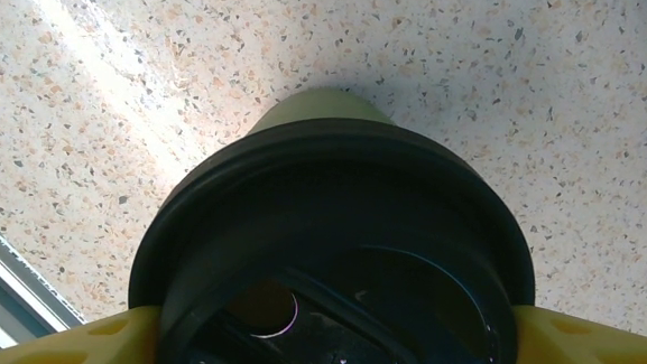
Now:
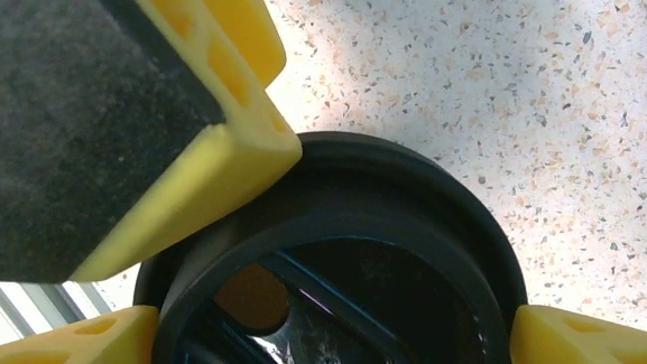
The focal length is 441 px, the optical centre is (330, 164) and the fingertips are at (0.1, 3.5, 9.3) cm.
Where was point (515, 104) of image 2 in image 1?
[446, 99]
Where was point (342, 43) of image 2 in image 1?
[270, 37]
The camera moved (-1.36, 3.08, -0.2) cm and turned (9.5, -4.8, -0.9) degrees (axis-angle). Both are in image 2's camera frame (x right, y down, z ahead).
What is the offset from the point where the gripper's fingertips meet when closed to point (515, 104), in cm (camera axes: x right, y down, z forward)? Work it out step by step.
In image 1: (446, 99)
Lens distortion: small
Corrected for the turn = (446, 99) rotated by (-9.5, 4.8, 0.9) degrees = (486, 174)
Disparity in y = 174 − 104 = 70 px
Pixels from centre = 174 − 164 = 10 px
Depth = (focal length × move down − pixels from centre × move ahead) ÷ disparity = (441 × 3.08 − 10 × (-0.2)) ÷ 70 = (1358.28 − (-2)) ÷ 70 = 1360.28 ÷ 70 = 19.4 cm
Right of the camera = (x − centre x) × depth ÷ focal length = (515 − 330) × 19.4 ÷ 441 = 8.1 cm
Down from the camera = (y − centre y) × depth ÷ focal length = (104 − 164) × 19.4 ÷ 441 = -2.6 cm
From the fingertips = (right, down, depth) − fingertips = (8.1, -2.6, 19.4) − (0.1, 3.5, 9.3) = (8.0, -6.1, 10.1) cm
Is that point where the fingertips would close? no
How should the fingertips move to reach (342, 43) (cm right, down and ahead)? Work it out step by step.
In image 1: (270, 37)
Lens distortion: small
Corrected for the turn = (270, 37) rotated by (-9.5, 4.8, 0.9) degrees = (310, 113)
Disparity in y = 113 − 43 = 70 px
Pixels from centre = 113 − 164 = -51 px
Depth = (focal length × move down − pixels from centre × move ahead) ÷ disparity = (441 × 3.08 − (-51) × (-0.2)) ÷ 70 = (1358.28 − 10.2) ÷ 70 = 1348.08 ÷ 70 = 19.3 cm
Right of the camera = (x − centre x) × depth ÷ focal length = (342 − 330) × 19.3 ÷ 441 = 0.5 cm
Down from the camera = (y − centre y) × depth ÷ focal length = (43 − 164) × 19.3 ÷ 441 = -5.3 cm
From the fingertips = (right, down, depth) − fingertips = (0.5, -5.3, 19.3) − (0.1, 3.5, 9.3) = (0.4, -8.8, 10.0) cm
Is that point where the fingertips would close? no
